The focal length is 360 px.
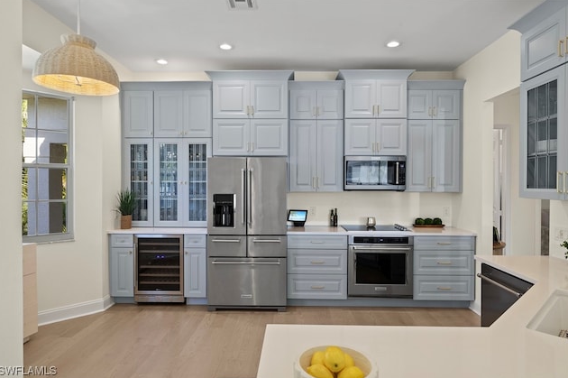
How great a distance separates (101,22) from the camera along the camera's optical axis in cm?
322

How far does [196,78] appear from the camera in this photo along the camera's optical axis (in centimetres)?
467

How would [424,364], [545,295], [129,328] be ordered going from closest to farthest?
[424,364], [545,295], [129,328]

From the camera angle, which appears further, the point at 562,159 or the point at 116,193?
the point at 116,193

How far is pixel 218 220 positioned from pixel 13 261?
267 cm

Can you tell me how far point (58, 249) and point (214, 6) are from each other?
2.81 meters

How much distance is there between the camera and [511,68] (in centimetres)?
336

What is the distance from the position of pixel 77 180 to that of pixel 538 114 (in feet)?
13.8

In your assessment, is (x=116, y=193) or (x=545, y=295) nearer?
(x=545, y=295)

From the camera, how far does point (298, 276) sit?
4058 mm

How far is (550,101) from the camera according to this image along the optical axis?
237cm

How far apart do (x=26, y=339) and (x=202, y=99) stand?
9.86 ft

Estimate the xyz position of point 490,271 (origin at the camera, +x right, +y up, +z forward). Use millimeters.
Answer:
(1505, -597, 2587)

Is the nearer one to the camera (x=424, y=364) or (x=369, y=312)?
(x=424, y=364)

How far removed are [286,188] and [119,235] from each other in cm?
200

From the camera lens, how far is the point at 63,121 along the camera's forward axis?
369cm

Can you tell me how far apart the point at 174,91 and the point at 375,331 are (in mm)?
3867

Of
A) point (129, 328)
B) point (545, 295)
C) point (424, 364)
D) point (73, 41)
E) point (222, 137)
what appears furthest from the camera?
point (222, 137)

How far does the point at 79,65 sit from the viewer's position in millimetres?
2025

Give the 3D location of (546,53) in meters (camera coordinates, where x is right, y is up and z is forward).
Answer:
(1.76, 0.90, 2.38)

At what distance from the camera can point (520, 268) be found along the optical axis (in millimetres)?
2322

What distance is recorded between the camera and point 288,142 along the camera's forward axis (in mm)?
4310

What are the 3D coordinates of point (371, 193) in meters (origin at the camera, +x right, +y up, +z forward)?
(1.13, -0.06, 4.62)
